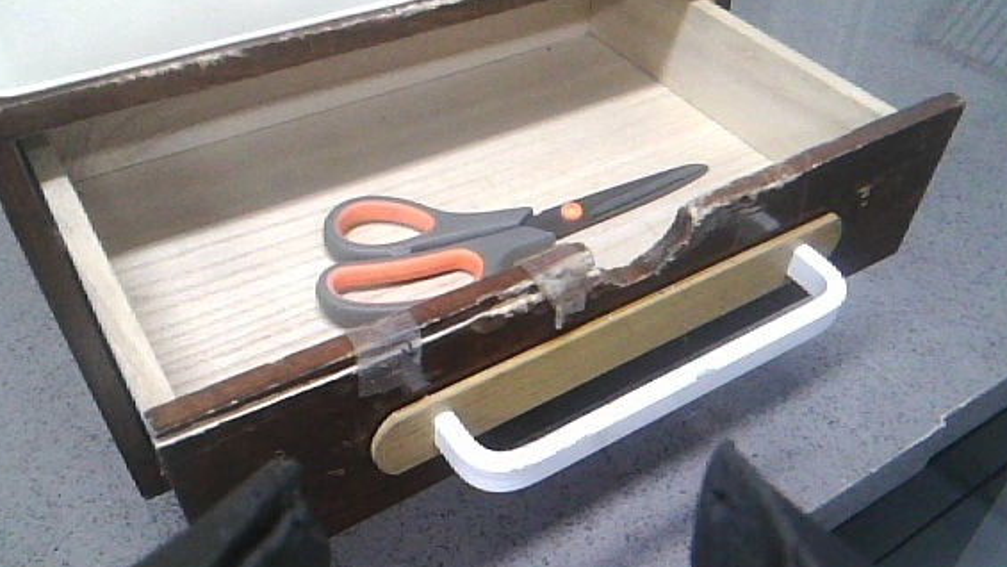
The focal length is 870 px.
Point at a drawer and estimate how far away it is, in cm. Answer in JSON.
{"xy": [182, 204], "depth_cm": 39.8}
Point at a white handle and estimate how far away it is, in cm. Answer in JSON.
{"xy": [519, 468], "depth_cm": 25.7}
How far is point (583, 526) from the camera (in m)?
0.41
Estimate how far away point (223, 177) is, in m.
0.41
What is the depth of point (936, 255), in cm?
55.0
